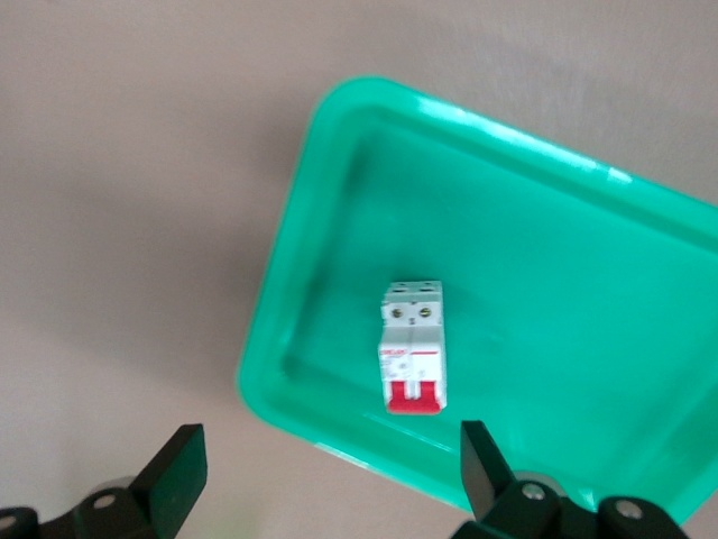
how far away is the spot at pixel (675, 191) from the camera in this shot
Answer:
Roughly 9.1 inches.
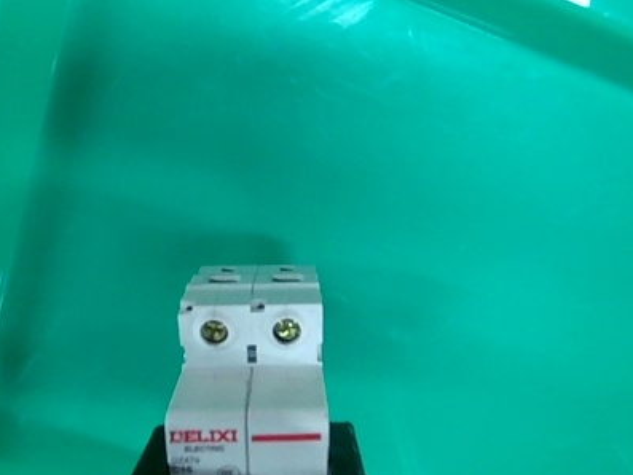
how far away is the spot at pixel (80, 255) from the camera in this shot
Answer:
Roughly 8.4 inches.
